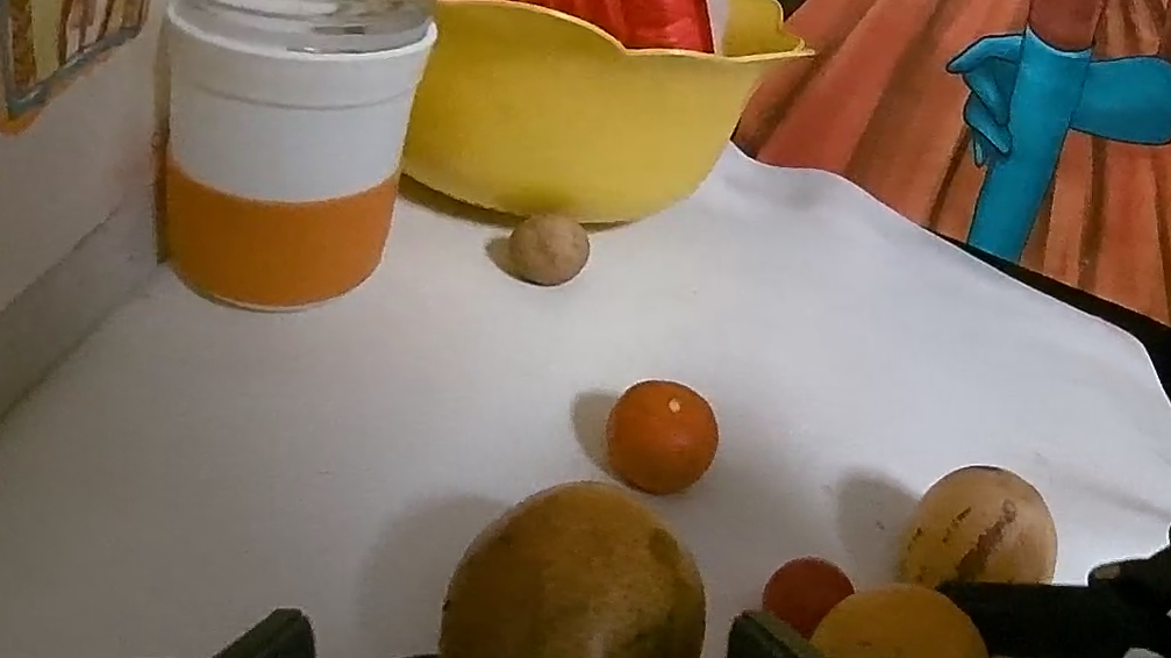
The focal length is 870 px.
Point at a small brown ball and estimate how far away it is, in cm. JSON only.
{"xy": [549, 247], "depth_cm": 30.9}
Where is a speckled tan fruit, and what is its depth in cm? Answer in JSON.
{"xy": [982, 520], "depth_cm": 21.1}
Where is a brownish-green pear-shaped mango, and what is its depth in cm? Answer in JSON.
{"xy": [575, 608], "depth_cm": 14.7}
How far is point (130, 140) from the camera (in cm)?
23.6
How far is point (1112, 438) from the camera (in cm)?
34.0
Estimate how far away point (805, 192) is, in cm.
45.9
